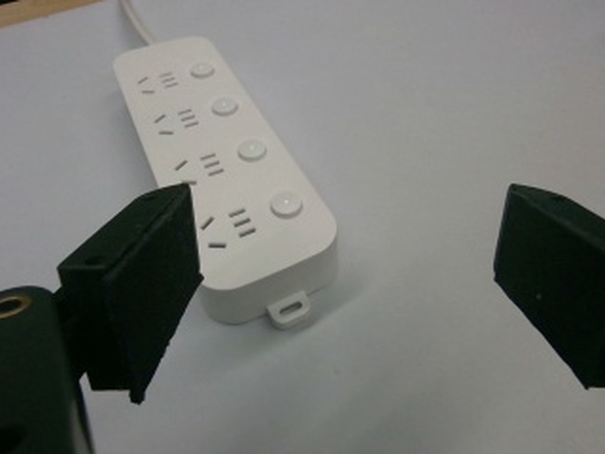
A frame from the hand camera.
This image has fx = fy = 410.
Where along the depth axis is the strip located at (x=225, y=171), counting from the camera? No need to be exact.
Roughly 21 cm
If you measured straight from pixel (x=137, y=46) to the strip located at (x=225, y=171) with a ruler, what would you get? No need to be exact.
Roughly 21 cm
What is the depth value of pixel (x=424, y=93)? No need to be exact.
Roughly 31 cm
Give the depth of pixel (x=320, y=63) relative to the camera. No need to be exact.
Roughly 34 cm
